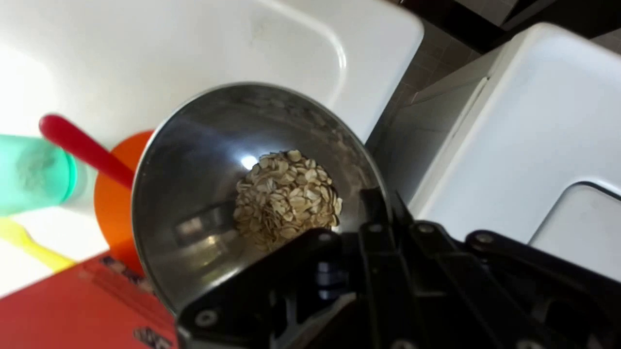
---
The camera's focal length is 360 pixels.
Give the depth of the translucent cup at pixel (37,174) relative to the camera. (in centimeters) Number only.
28.0
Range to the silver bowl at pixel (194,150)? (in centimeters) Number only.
19.3
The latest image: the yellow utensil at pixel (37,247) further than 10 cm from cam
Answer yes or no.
Yes.
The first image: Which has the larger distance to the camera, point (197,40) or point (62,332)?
point (197,40)
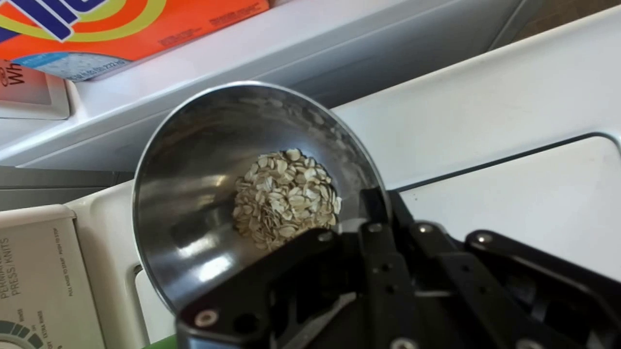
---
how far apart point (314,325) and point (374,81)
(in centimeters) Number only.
39.4
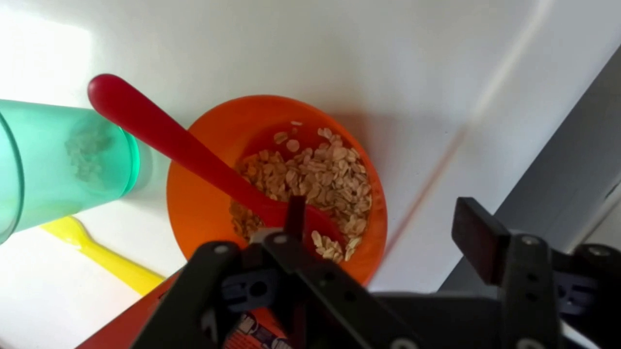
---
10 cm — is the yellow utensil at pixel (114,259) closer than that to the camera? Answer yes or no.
No.
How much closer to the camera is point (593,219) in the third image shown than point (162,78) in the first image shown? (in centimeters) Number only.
8.1
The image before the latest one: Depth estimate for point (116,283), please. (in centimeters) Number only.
35.2
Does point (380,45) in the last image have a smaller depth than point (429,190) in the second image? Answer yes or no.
Yes.
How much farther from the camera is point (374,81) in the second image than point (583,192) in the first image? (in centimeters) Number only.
19.7
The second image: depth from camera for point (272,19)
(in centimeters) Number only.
32.0
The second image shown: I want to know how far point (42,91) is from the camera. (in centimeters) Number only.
34.6
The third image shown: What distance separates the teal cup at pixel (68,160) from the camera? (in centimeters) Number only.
19.0
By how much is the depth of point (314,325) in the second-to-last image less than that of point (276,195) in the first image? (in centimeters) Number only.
9.8
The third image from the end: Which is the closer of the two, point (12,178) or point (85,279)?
point (85,279)
